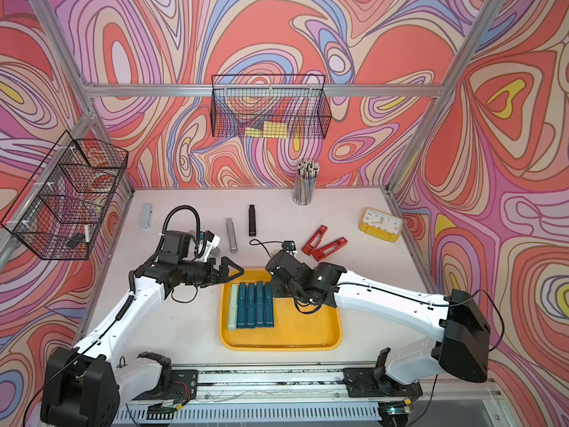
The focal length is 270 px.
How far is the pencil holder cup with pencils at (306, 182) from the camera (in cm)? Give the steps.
Edges: (300, 206), (311, 158)
Actual size ≈ 20.8 cm
Apparent size = √((311 − 300)² + (206 − 158)²) = 49 px
Depth = focal length × actual size / apparent size = 270 × 20.8 / 49 = 114.6 cm
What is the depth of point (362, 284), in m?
0.517
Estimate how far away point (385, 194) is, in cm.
125.5
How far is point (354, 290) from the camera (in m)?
0.516
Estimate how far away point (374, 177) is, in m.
1.245
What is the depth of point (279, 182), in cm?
125.9
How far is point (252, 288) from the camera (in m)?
0.898
